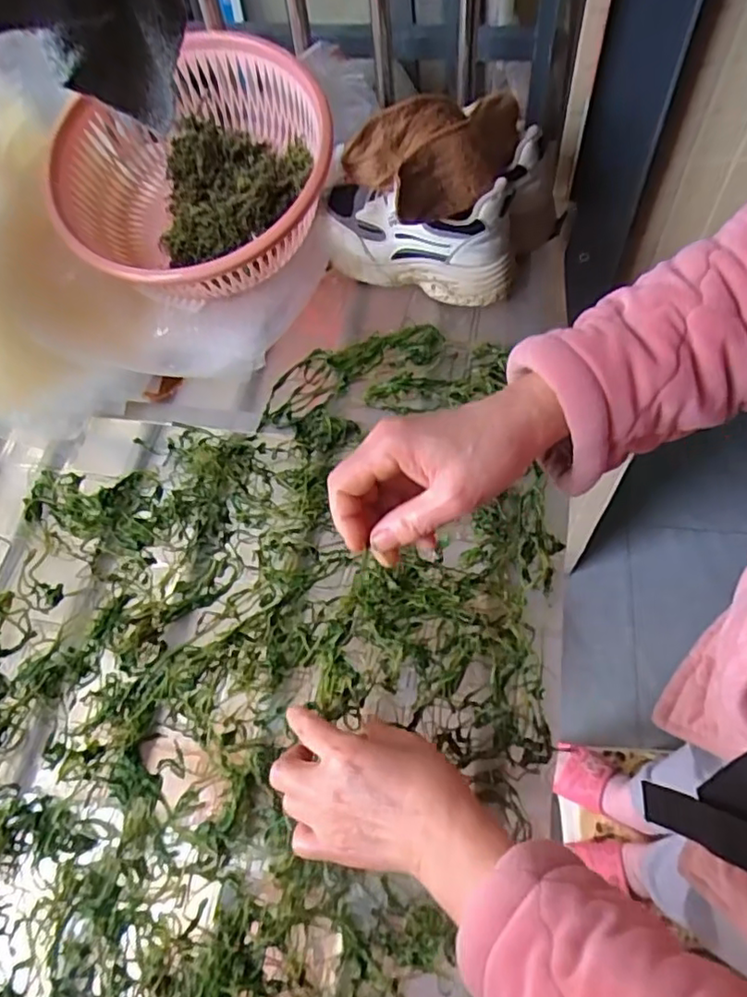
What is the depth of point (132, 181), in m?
0.571
